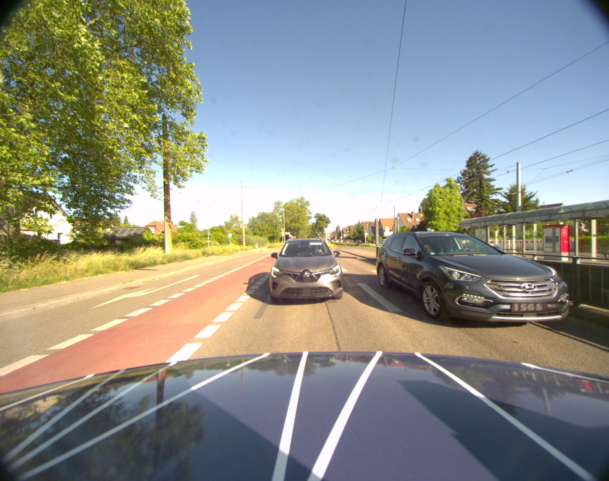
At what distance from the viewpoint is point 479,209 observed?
4110 centimetres

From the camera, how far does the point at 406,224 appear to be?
61887 millimetres

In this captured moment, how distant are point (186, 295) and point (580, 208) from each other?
18.0 metres

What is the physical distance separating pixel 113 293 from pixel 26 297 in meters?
2.06

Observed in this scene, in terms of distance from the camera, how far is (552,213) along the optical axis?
457 inches

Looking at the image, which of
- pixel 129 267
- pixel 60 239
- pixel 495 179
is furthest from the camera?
pixel 495 179

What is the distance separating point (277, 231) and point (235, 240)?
2197cm

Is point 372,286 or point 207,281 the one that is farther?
point 207,281

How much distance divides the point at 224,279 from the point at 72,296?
4.62m

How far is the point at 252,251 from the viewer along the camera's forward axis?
31.2 m

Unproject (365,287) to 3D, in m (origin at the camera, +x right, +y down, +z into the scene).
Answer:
(2.07, 1.59, 7.33)

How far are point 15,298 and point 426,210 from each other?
47.9 meters

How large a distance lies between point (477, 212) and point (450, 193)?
6.16 m

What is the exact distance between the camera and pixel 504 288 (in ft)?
10.4

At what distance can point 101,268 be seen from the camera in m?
10.1

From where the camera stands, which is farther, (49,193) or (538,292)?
(49,193)

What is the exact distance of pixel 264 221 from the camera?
64.1 metres

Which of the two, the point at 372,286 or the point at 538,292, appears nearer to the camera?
the point at 538,292

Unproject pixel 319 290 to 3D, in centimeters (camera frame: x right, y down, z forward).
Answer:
(33, 108, 471)

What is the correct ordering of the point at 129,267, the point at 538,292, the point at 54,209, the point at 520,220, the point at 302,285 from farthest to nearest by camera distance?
1. the point at 520,220
2. the point at 129,267
3. the point at 54,209
4. the point at 302,285
5. the point at 538,292

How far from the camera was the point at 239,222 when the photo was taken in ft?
249

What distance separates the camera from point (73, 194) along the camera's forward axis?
1455cm

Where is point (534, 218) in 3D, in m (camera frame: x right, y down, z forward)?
(13.19, -1.22, 12.47)
